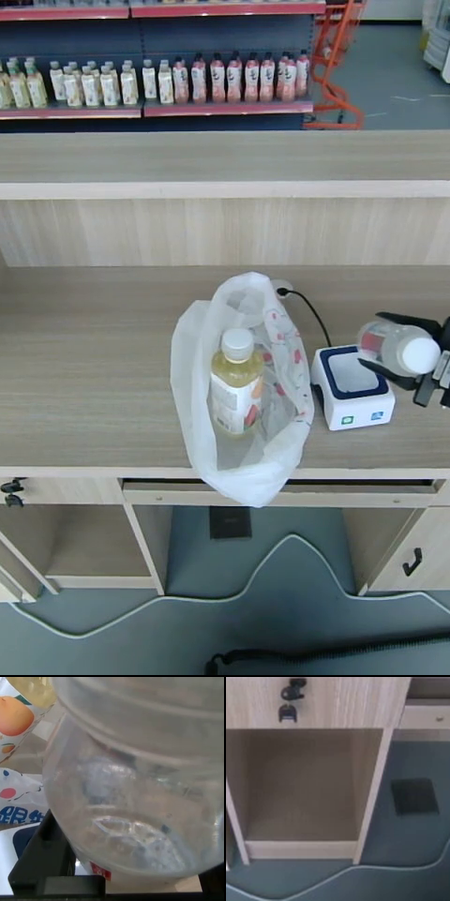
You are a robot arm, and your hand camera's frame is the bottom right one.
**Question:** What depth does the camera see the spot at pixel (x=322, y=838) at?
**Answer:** 1066 mm or so.

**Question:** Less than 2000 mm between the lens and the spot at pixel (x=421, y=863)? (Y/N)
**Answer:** Y

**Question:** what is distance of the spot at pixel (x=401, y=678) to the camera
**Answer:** Approximately 598 mm.

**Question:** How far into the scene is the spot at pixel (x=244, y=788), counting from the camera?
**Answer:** 1037 mm.

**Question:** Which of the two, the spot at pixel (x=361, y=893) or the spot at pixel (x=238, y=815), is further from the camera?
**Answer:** That's the spot at pixel (x=361, y=893).

